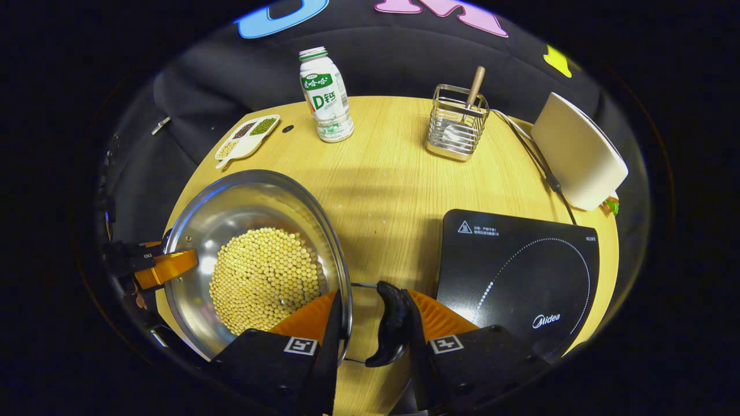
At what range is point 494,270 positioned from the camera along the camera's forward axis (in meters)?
0.134

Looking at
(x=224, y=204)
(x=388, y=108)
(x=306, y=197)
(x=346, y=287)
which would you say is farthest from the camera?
(x=388, y=108)

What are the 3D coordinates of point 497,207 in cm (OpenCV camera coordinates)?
(17.6, -0.7, 21.8)

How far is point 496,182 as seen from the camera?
238mm

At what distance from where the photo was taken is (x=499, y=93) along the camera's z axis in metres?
0.360

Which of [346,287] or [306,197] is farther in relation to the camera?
[306,197]

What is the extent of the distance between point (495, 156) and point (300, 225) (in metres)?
0.332

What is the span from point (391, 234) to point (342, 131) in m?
0.216

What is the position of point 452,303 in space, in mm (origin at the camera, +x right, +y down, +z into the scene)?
(68, 88, 129)

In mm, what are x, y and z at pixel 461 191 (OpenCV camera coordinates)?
(125, -32, 237)

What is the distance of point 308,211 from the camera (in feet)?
0.504

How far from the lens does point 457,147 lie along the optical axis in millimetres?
243

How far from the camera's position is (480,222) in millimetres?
159

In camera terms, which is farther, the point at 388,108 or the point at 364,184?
the point at 388,108

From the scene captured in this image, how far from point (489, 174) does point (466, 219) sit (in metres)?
0.148

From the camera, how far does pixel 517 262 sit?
0.132 meters

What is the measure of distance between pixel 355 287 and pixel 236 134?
0.512 m

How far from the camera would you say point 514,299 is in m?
0.115

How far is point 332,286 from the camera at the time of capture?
158 mm

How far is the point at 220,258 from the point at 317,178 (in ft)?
0.664

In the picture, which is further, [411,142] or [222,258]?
[411,142]

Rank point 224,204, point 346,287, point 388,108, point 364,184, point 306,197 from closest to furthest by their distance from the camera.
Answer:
point 346,287 → point 306,197 → point 224,204 → point 364,184 → point 388,108

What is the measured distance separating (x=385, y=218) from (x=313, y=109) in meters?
0.220
